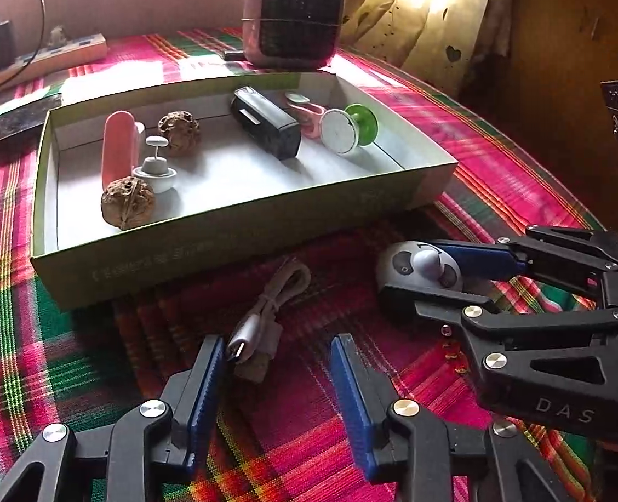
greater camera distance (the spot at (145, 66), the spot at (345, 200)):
The spot at (145, 66)
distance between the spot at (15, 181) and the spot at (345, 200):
0.221 m
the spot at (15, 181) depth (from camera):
0.164 m
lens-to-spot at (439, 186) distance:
0.215 m
